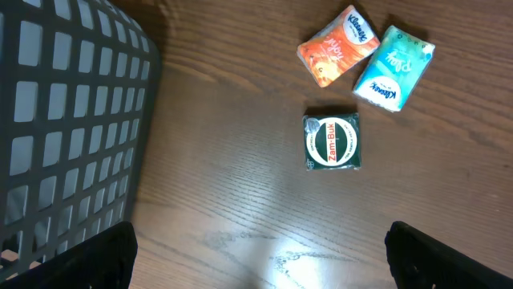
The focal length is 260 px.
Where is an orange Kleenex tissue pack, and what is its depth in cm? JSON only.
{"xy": [346, 41], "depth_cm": 27.0}
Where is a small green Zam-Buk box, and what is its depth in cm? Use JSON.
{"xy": [332, 132], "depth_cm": 29.2}
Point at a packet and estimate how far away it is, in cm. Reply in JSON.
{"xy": [390, 76], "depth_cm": 26.8}
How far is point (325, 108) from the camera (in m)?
0.314
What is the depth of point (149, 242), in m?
0.385
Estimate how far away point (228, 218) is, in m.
0.358
